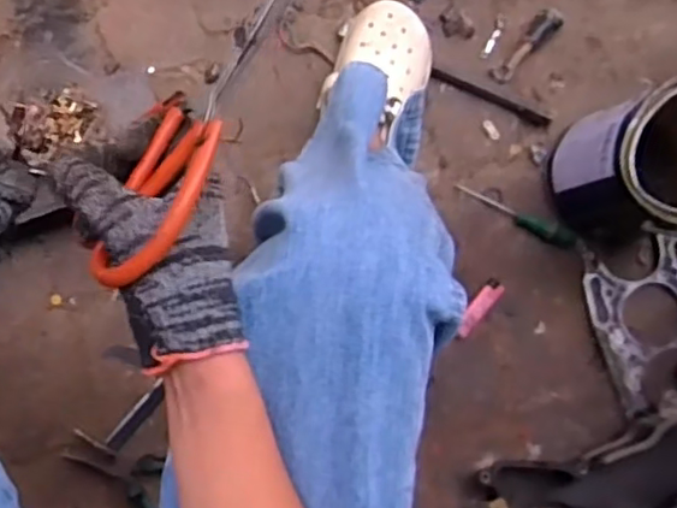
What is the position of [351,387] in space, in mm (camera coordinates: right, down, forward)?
(5, 71, 397)

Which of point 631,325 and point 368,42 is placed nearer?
point 368,42

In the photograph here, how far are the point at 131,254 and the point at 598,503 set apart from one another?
70.5 cm

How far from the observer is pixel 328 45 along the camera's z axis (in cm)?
86.7

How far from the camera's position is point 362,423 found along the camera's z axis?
0.400 meters

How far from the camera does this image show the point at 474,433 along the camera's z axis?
866 mm

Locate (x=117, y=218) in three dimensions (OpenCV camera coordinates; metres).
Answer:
(-0.108, -0.017, 0.348)

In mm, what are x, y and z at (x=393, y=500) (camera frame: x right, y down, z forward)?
(30, 141, 428)

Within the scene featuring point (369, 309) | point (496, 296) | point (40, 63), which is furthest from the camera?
point (496, 296)

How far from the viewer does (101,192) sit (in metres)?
0.349

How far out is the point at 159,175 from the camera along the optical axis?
15.02 inches

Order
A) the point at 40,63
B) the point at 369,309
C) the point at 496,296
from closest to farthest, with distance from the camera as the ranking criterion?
the point at 369,309
the point at 40,63
the point at 496,296

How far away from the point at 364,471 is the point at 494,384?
0.489 meters

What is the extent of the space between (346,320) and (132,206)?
127mm

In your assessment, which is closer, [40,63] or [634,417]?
[40,63]

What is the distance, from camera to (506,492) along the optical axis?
2.736 feet

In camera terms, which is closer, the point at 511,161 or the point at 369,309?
the point at 369,309

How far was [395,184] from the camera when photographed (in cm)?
46.2

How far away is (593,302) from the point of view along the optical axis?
0.905 m

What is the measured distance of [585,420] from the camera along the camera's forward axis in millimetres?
873

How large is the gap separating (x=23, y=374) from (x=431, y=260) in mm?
555

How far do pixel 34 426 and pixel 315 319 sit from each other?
0.516m

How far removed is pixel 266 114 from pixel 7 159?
51.2 centimetres
